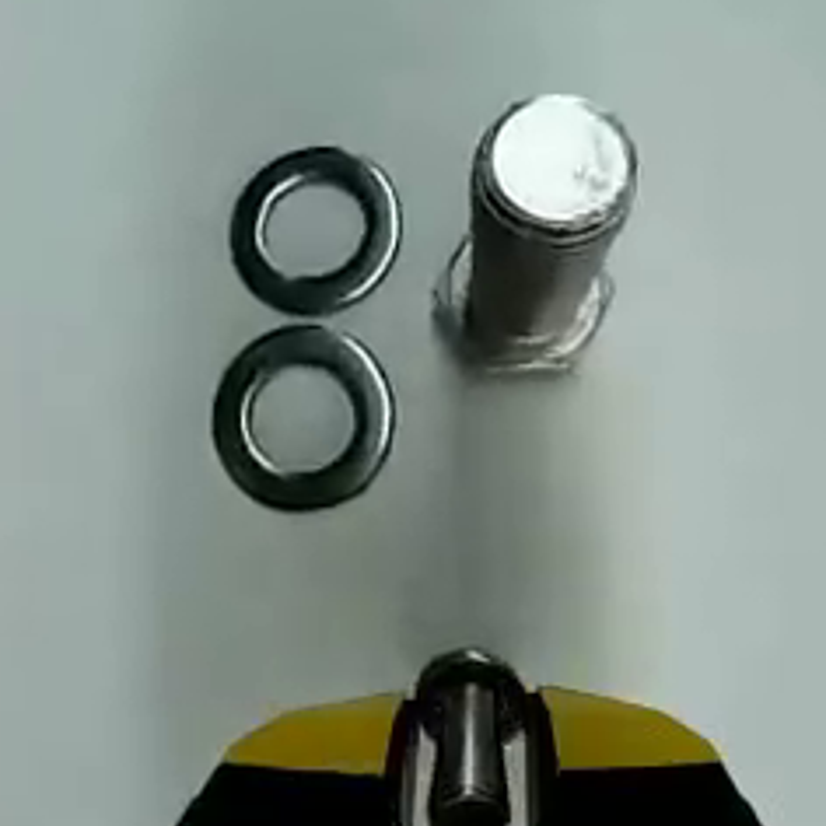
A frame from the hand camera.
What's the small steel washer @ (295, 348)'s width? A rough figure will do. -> Roughly 4 cm
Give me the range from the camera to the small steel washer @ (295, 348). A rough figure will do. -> Roughly 14 cm
